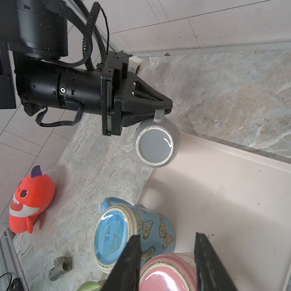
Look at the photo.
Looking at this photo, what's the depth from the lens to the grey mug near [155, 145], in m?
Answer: Roughly 0.257 m.
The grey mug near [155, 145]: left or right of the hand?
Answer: Left, I think.
